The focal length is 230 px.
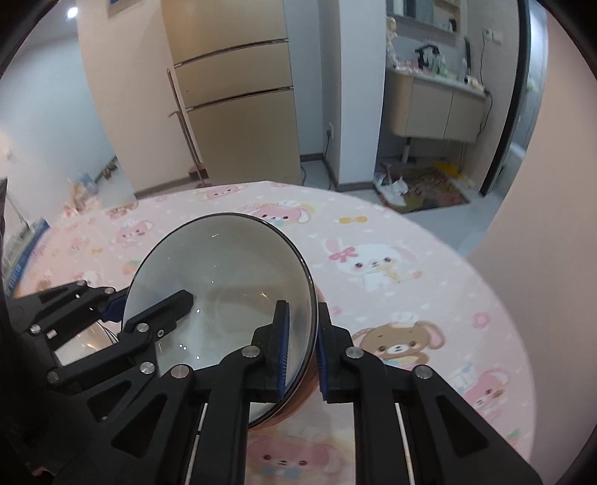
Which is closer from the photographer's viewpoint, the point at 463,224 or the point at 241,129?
the point at 241,129

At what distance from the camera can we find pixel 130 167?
1.408 metres

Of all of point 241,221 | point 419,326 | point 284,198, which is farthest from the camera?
point 284,198

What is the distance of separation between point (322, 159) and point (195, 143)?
949 millimetres

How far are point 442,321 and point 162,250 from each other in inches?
9.47

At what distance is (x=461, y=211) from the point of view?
1278mm

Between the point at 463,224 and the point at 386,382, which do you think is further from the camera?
the point at 463,224

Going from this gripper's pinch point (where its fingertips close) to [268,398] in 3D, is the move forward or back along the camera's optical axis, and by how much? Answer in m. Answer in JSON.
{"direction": "back", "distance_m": 0.063}

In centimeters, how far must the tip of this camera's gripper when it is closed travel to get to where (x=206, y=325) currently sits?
6.7

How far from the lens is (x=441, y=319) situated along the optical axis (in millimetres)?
182

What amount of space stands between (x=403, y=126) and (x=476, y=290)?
49.48 inches

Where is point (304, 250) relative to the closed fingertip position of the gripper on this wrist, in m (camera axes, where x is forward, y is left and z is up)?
(0.121, -0.007, 0.036)

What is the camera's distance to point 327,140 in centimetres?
143.1

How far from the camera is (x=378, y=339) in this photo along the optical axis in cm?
17.9

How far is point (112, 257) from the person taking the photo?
10.46 inches

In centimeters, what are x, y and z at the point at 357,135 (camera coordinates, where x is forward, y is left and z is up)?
(114.3, -33.8, 64.0)

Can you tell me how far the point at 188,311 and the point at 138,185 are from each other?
199.5cm

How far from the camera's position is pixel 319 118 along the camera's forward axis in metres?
1.452

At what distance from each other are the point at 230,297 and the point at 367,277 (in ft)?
0.447

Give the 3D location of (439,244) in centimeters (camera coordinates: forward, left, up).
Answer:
(24.0, -17.3, 0.6)

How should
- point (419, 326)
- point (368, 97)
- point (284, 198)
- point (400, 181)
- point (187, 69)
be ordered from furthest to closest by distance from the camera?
1. point (400, 181)
2. point (368, 97)
3. point (187, 69)
4. point (284, 198)
5. point (419, 326)

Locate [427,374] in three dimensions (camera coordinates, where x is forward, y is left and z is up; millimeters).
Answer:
(62, -46, -44)

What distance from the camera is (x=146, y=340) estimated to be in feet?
0.296

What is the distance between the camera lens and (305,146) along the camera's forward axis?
162.9cm

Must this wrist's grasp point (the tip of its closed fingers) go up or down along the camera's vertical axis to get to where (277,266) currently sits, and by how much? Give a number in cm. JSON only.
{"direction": "up", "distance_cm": 2.6}

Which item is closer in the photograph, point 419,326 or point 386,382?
point 386,382

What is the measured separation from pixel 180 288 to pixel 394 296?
185 mm
